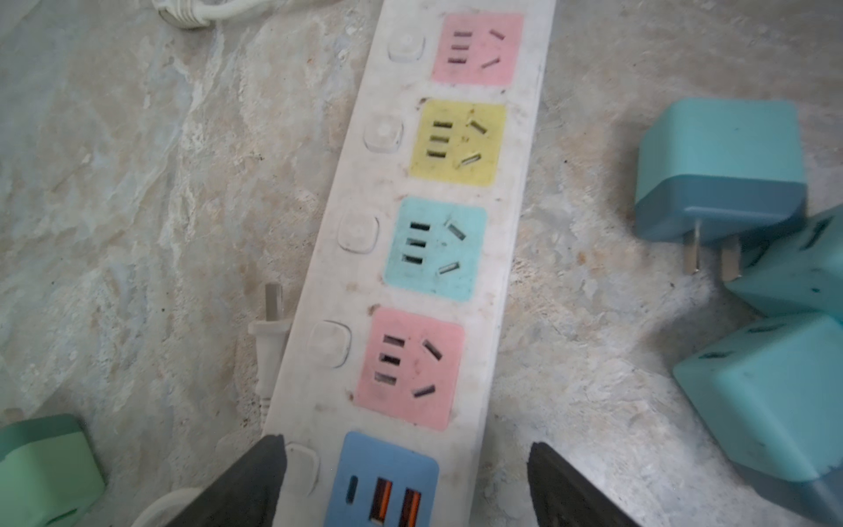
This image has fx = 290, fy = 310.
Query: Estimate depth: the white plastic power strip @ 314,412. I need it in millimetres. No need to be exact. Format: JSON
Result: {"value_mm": 112}
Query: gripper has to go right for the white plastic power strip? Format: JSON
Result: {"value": false}
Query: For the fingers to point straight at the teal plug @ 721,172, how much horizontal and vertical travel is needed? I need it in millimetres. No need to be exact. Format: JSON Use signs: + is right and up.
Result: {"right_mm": 112, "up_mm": 71}
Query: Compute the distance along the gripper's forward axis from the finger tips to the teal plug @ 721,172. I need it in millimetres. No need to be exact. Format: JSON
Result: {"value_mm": 47}
